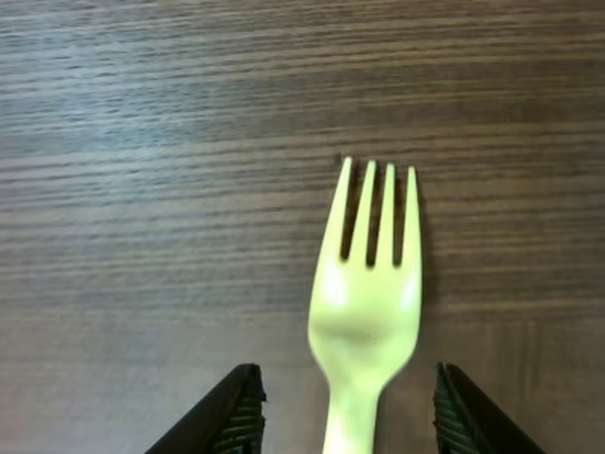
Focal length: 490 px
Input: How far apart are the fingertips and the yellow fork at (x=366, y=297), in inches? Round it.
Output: 1
